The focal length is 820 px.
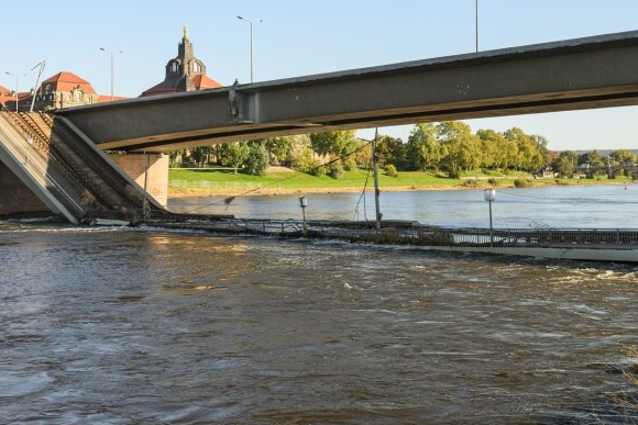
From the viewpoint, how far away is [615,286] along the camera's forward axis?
26.5m

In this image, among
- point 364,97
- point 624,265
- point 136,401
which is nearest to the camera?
point 136,401

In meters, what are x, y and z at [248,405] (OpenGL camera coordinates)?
(-1.07, -2.91, -12.65)

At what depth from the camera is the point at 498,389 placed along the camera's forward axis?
13446 mm

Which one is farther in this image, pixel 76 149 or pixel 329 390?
pixel 76 149

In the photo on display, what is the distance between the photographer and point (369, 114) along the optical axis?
47.1 m

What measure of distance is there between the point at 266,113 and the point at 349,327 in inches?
1327

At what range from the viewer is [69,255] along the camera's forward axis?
3700 cm

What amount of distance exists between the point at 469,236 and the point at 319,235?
826 cm

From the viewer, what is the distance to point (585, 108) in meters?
44.2

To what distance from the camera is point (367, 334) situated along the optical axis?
18422mm

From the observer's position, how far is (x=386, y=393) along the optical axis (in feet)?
43.4

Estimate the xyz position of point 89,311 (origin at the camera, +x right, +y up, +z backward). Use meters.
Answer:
(-6.06, -2.60, -22.04)

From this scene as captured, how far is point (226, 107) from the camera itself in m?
53.9

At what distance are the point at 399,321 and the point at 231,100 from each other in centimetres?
3490

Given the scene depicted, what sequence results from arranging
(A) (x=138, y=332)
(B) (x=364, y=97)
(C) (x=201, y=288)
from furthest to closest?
(B) (x=364, y=97), (C) (x=201, y=288), (A) (x=138, y=332)

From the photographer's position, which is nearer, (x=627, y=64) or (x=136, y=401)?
(x=136, y=401)

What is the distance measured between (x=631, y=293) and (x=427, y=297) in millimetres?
6266

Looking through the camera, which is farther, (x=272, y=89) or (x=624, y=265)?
(x=272, y=89)

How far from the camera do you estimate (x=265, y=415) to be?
12.1 m

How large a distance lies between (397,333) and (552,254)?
18.1m

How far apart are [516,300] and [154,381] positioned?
1252 cm

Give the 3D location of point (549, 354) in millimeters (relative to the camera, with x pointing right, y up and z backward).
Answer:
(4510, -2764, -16164)
